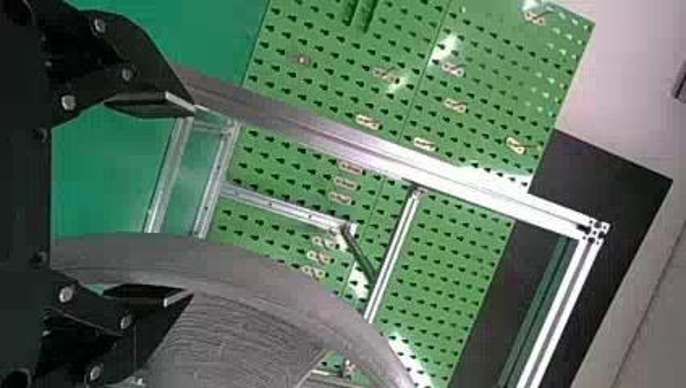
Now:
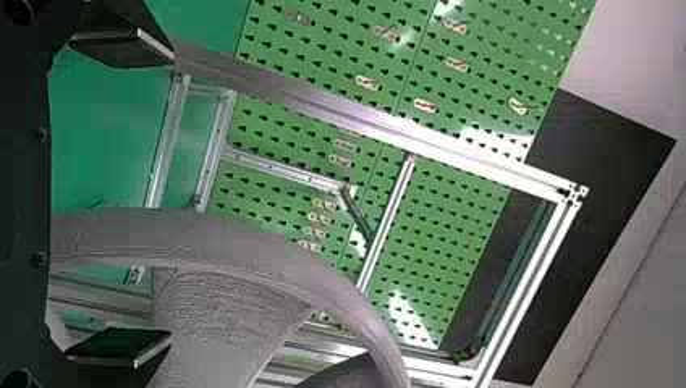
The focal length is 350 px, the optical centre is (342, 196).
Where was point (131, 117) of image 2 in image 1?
[133, 151]
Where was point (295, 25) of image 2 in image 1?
[297, 66]
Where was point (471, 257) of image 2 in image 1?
[474, 298]
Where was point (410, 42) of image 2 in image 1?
[409, 84]
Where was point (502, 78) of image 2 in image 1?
[499, 118]
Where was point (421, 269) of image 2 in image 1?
[423, 310]
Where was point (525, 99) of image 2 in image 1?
[522, 138]
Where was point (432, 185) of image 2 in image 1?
[433, 223]
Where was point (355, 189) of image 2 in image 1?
[355, 228]
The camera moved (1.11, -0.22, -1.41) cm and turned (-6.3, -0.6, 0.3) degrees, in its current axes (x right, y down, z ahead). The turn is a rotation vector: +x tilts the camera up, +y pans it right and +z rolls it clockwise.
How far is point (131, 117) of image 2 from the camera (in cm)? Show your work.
Match in image 1: (133, 151)
Lens distortion: small
Corrected for the turn = (133, 151) rotated by (6.3, 0.6, -0.3) degrees = (133, 113)
Disparity in y = 113 - 117 = -4 px, too small to triangulate
Estimated depth ≈ 47.3 cm
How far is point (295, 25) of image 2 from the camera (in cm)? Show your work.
Match in image 1: (297, 66)
Lens distortion: small
Corrected for the turn = (297, 66) rotated by (6.3, 0.6, -0.3) degrees = (298, 21)
Disparity in y = 21 - 25 = -4 px, too small to triangulate
Estimated depth ≈ 98.7 cm
